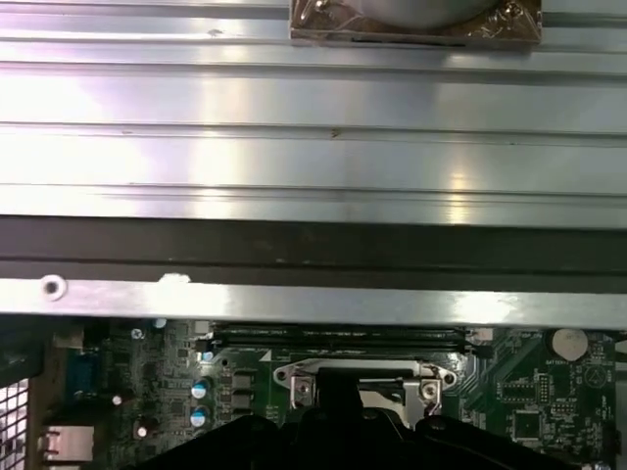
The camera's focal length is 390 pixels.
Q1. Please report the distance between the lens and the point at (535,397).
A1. 21.8 cm.

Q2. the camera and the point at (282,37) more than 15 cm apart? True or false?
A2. True.

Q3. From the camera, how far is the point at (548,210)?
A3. 25.3 cm.

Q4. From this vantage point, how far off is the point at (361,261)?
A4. 7.1 cm.

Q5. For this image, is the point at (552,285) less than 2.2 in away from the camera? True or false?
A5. False.

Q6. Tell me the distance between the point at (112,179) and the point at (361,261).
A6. 23.0 cm.

